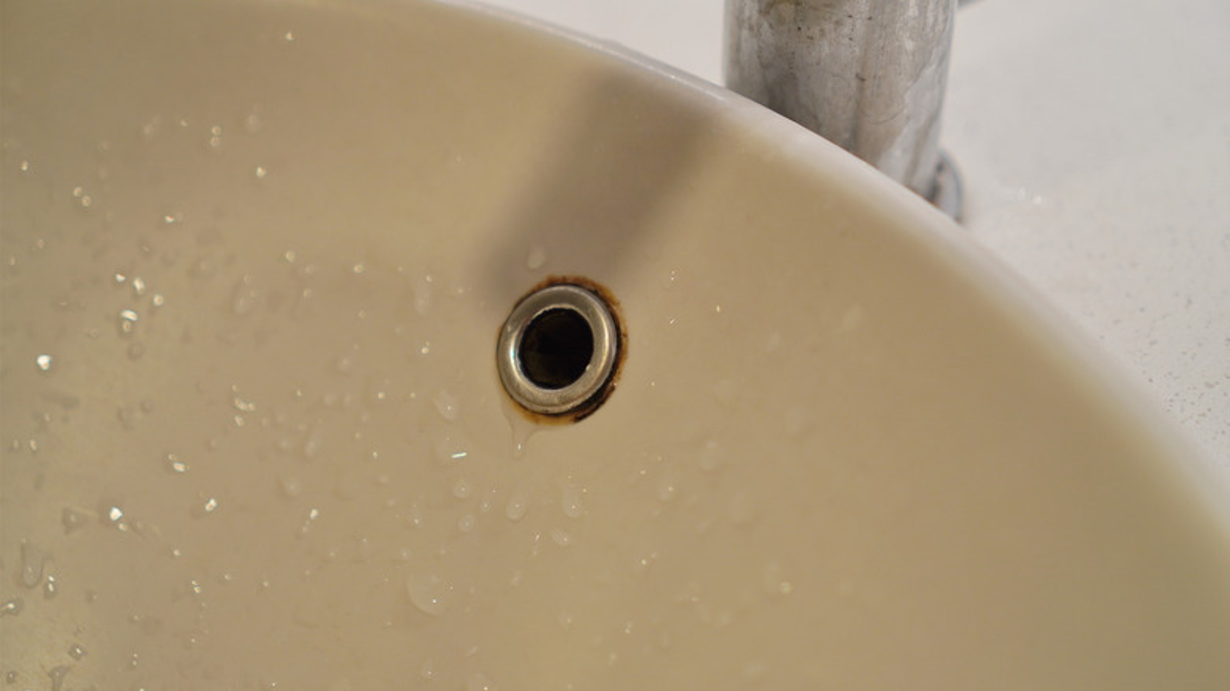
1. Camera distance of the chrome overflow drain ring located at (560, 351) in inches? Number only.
12.4
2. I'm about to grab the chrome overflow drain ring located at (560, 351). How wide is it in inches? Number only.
1.2
